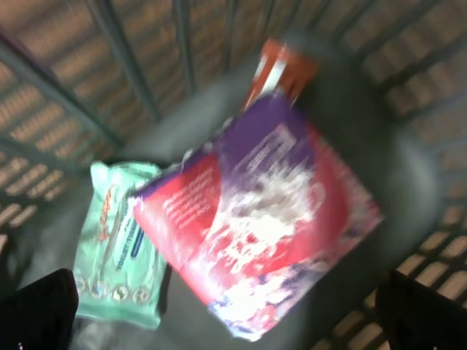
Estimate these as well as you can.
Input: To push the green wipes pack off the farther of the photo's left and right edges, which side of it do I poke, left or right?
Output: left
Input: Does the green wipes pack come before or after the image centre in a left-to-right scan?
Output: before
